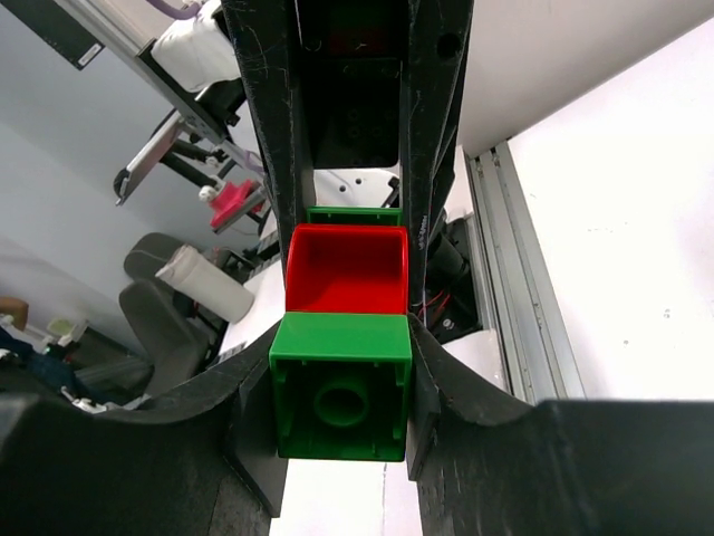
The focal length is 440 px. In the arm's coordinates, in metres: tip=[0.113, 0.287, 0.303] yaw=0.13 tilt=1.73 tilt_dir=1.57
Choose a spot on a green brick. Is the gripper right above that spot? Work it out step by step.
Green brick: at (340, 367)
Going straight down, the gripper lands: below the image
Error right in the image ≈ 0.014 m
Error up in the image ≈ -0.038 m, ignoring height (the point only appears above the landing spot because of the viewpoint)
Image right, in the arm's axes = (cos(yaw), sin(yaw)) = (cos(0.13), sin(0.13)) = (0.992, 0.130)
Image up, in the arm's axes = (-sin(yaw), cos(yaw)) = (-0.130, 0.992)
Move = error right × image right + error up × image up = 0.014 × (0.992, 0.130) + (-0.038) × (-0.130, 0.992) = (0.019, -0.036) m
New position = tip + move = (0.113, 0.287) + (0.019, -0.036) = (0.132, 0.251) m
Distance to move = √(0.019² + (-0.036)²) = 0.041 m
Lined up (within 0.02 m)? 0.041 ≥ 0.02, so no
